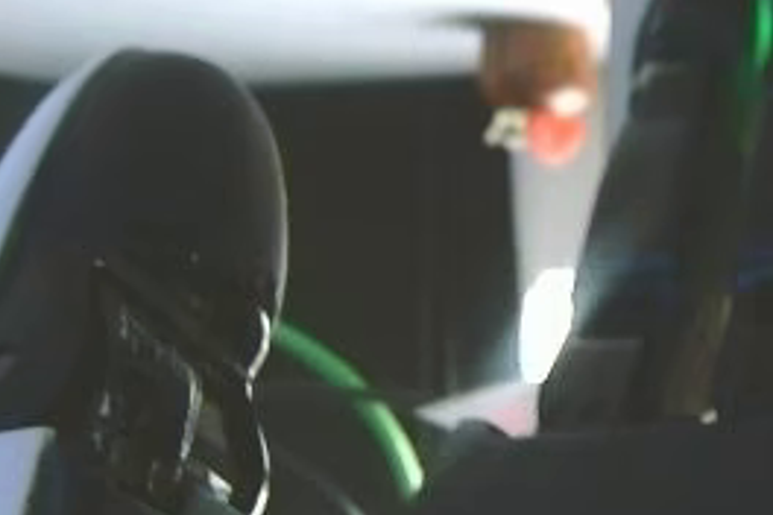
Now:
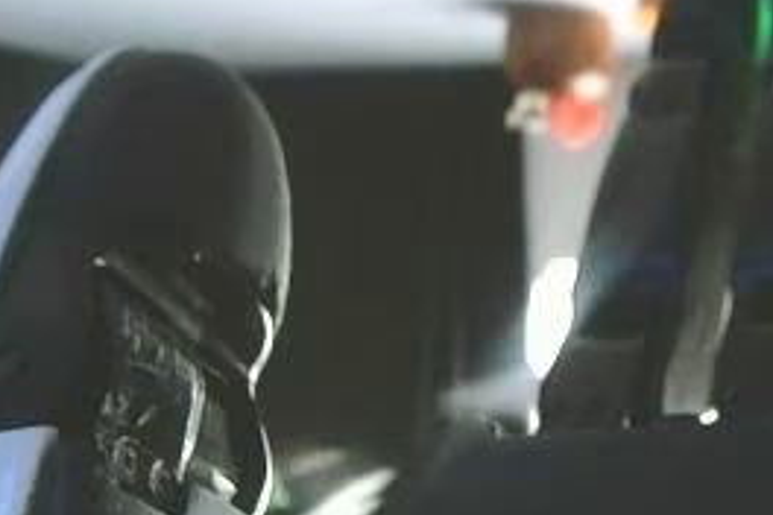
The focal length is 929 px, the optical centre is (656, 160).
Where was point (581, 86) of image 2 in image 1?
[559, 102]
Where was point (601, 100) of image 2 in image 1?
[581, 115]
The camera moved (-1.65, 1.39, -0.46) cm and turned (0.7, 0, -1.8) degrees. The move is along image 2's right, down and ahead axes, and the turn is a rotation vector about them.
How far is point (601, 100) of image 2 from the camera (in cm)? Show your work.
Same point in image 1: (581, 115)
Lens distortion: small
Without the rotation = (581, 115) rotated by (-0.7, 0, 1.8) degrees = (582, 124)
Parallax in y = 124 - 100 = 24 px
Pixels from centre = 124 - 160 = -36 px
Depth = (focal length · move down - pixels from centre · move ahead) / parallax = (929 · 1.39 - (-36) · (-0.46)) / 24 = (1291.31 - 16.56) / 24 = 1274.75 / 24 = 53.1 cm
